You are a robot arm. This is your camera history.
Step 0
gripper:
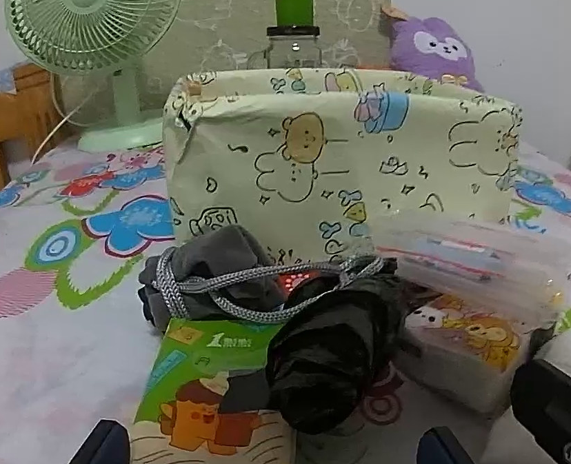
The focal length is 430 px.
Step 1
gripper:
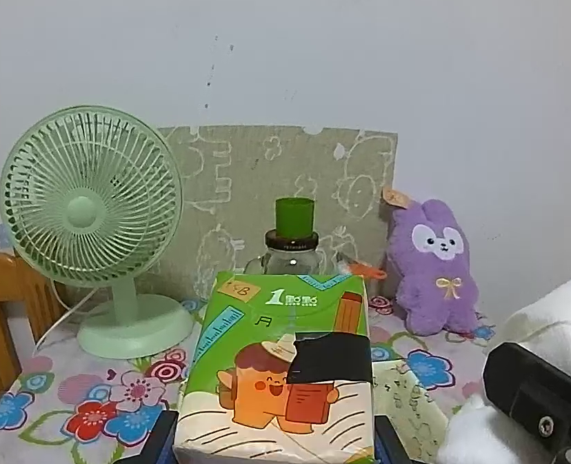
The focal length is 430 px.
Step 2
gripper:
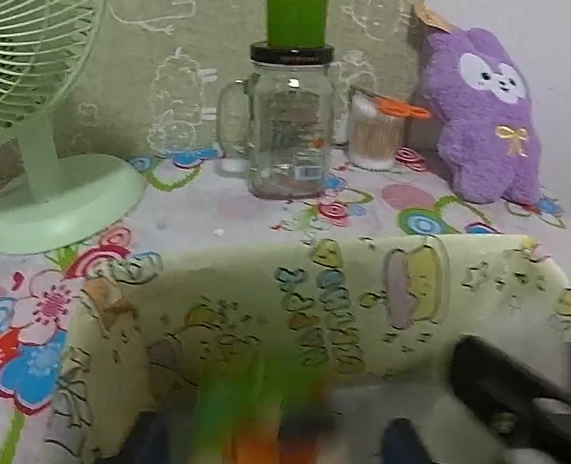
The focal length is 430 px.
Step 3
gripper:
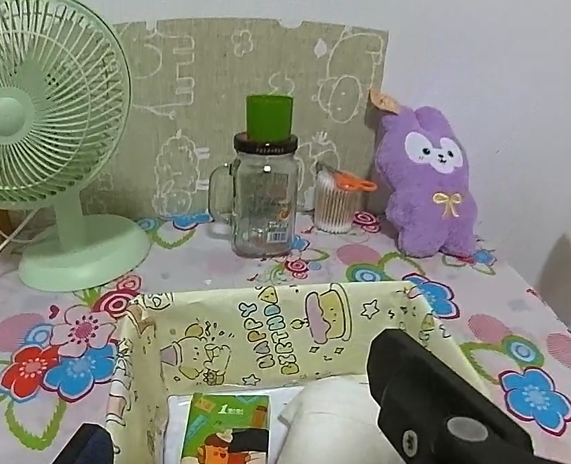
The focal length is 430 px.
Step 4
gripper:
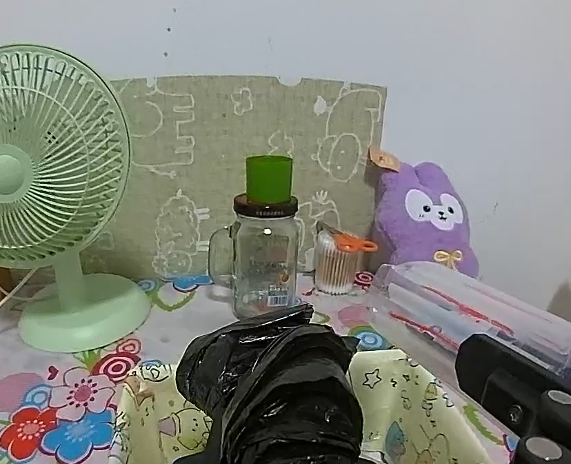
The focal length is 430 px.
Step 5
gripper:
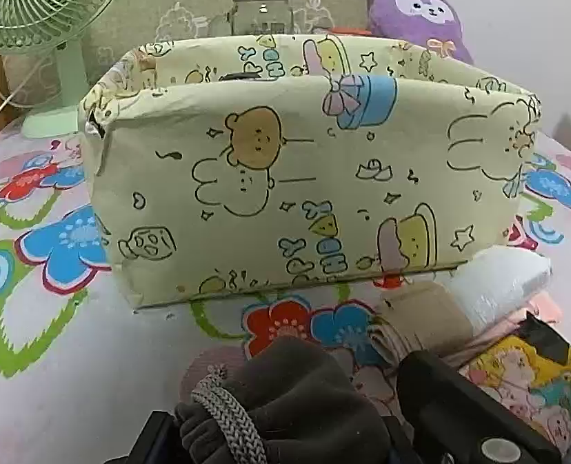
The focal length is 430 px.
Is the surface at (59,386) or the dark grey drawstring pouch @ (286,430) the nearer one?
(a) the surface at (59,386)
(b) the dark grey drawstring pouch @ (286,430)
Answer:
b
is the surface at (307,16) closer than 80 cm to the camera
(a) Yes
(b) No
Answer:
a
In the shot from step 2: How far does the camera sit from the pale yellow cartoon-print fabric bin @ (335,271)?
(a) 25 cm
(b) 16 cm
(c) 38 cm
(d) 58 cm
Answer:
b
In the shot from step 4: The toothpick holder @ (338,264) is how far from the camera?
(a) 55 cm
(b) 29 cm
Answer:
a
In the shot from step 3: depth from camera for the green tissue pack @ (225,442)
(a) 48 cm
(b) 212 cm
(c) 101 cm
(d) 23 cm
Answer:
d
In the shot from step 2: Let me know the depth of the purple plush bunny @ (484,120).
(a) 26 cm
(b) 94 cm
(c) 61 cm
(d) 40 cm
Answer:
d
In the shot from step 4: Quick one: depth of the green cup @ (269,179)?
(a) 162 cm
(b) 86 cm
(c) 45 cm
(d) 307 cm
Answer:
c
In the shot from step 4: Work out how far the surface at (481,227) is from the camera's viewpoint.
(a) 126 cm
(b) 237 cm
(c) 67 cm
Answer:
c
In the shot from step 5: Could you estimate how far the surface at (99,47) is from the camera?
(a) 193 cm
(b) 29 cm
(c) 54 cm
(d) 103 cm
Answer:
c
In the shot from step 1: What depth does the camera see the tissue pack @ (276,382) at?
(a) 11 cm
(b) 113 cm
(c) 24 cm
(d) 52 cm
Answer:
a
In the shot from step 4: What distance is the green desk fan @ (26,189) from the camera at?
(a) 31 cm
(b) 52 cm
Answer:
a
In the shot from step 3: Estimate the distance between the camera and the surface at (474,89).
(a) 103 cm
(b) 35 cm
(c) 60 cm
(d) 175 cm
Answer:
c
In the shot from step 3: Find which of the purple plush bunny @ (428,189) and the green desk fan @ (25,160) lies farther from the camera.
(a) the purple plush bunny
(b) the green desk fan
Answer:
a
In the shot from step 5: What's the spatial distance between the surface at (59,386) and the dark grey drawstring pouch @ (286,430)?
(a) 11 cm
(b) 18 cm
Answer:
a
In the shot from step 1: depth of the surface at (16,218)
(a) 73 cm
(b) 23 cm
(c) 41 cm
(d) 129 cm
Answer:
c
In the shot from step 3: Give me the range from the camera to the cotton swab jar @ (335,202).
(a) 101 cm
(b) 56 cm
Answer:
b
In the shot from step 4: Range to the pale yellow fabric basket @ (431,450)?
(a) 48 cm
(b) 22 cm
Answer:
b
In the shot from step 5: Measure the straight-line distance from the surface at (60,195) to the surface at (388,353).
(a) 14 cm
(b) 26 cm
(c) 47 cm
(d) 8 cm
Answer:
b
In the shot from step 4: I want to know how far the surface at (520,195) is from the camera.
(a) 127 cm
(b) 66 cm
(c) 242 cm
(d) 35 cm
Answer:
b
